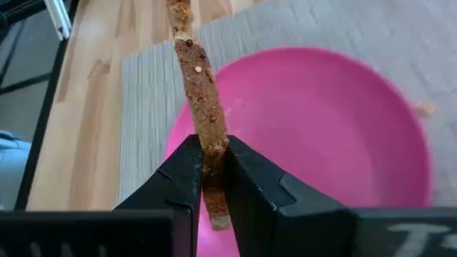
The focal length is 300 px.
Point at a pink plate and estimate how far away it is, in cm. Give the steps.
Pixel: (318, 138)
Edges: (232, 63), (431, 180)
Span in pixels = √((431 − 232)² + (180 − 63)²) = 231 px
Actual span ≈ 17.3 cm
Distance = focal length × actual span ÷ span in pixels = 300 × 17.3 ÷ 231 = 22.5 cm
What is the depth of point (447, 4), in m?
0.256
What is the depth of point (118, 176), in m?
0.314
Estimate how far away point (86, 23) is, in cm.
48.5
